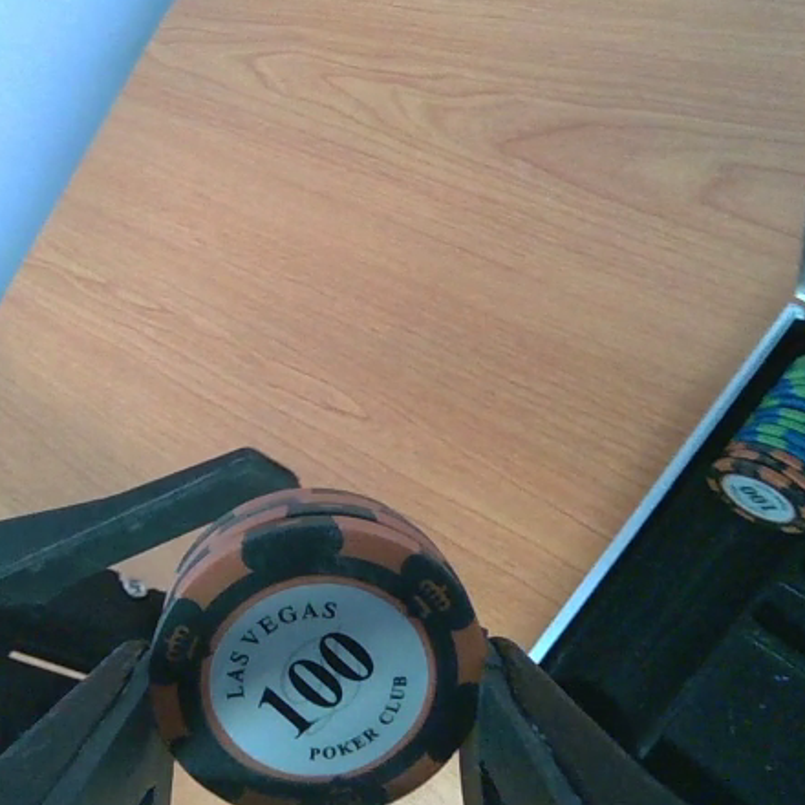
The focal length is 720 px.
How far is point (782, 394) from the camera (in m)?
0.27
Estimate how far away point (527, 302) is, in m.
0.36
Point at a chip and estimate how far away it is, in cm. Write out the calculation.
Pixel: (319, 650)
Edges: (161, 617), (476, 696)
Size in the image = sqrt((476 - 161)^2 + (696 - 617)^2) = 325 px
True size ≈ 3.8 cm
Depth = focal length * true size / size in the image = 720 * 3.8 / 325 = 8.4 cm
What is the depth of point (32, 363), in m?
0.52
